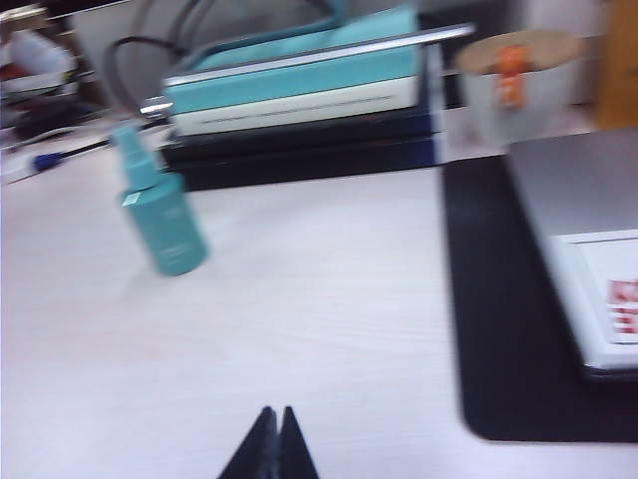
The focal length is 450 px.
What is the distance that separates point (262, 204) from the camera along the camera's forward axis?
440mm

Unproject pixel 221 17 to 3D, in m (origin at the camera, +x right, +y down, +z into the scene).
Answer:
(-0.136, -0.292, 0.603)

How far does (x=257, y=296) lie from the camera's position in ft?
1.084

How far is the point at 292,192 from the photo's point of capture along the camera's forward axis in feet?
1.465

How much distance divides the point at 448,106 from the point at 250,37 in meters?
0.259

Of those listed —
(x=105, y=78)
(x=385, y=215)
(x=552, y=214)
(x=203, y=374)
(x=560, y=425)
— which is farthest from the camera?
(x=105, y=78)

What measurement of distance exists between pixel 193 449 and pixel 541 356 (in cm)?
19.1

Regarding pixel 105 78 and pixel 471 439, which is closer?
pixel 471 439

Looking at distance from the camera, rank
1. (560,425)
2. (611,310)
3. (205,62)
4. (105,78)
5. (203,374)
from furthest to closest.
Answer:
(105,78) > (205,62) > (203,374) > (611,310) > (560,425)

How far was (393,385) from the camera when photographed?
0.813 feet

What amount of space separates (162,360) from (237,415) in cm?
7.6

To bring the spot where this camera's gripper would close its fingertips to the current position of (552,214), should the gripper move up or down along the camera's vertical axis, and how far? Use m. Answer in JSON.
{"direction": "up", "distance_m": 0.053}

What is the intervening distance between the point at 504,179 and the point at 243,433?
28.6cm

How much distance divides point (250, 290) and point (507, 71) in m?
0.268

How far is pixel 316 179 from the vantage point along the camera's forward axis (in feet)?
1.504

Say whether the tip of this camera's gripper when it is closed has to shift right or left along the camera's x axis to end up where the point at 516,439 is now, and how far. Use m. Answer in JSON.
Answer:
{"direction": "right", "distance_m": 0.098}

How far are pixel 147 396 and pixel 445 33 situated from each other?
0.385 m

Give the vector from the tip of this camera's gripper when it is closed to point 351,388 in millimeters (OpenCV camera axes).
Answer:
(24, 46, 156)

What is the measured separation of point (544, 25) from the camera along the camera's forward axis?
43.0 centimetres

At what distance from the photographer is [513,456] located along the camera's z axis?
206mm

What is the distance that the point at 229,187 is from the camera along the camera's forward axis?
0.480 metres

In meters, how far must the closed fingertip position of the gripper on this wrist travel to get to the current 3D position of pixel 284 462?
0.017

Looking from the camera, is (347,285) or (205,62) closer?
(347,285)

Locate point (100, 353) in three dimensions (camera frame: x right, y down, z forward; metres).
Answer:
(-0.155, 0.080, 0.315)

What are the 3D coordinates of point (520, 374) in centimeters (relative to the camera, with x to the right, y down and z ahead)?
(10.2, 7.1, 23.7)

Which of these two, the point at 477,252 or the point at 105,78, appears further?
the point at 105,78

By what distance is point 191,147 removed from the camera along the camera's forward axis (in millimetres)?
475
